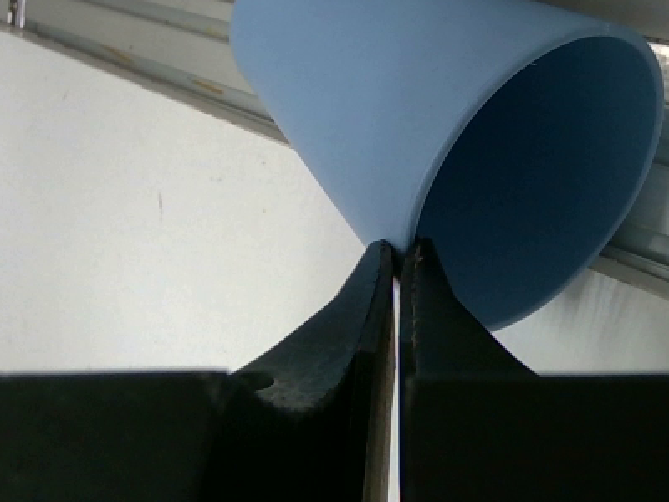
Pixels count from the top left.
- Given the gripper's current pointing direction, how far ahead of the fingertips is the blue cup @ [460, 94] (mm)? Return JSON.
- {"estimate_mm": 12}
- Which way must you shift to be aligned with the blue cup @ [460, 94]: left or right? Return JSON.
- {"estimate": "right"}
